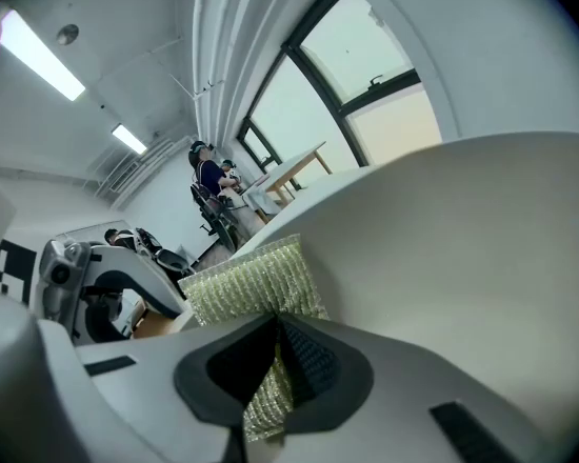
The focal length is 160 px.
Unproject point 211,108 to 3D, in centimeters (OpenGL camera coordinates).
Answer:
(-106.4, 172.2, -176.1)

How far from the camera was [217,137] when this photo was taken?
298.4cm

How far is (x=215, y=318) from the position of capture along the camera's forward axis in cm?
11.3

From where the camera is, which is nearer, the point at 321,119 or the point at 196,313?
the point at 196,313

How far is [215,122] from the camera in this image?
2278 mm

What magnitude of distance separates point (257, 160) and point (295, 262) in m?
3.768

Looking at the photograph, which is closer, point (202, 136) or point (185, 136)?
point (202, 136)

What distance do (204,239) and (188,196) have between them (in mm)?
1251

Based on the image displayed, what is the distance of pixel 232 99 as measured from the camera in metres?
1.844

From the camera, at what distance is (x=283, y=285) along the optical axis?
122mm

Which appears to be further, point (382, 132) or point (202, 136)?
point (202, 136)

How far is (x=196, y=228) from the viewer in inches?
154.97

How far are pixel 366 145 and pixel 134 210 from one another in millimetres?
5068

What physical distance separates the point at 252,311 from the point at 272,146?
304.2cm

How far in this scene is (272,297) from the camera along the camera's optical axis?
0.393 ft

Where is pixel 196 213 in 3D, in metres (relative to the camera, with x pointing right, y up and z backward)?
(-2.498, 0.513, -3.877)

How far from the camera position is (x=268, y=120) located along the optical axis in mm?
2193

